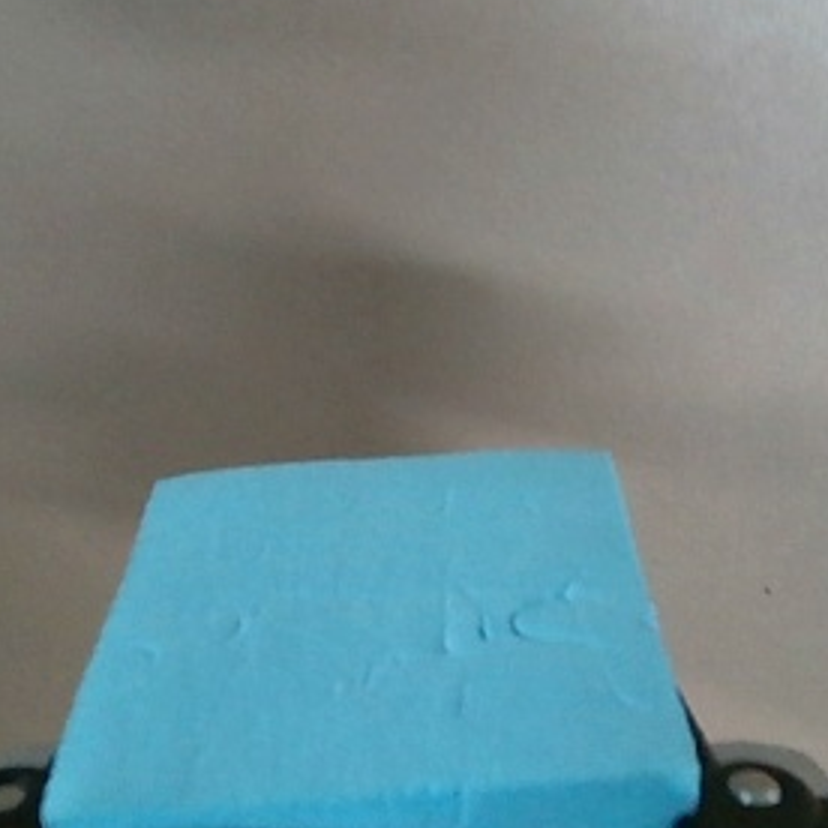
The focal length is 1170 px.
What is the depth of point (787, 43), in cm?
22.4
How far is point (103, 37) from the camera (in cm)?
23.5
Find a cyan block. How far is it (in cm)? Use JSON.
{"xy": [379, 721], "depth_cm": 11.0}
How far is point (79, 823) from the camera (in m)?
0.102
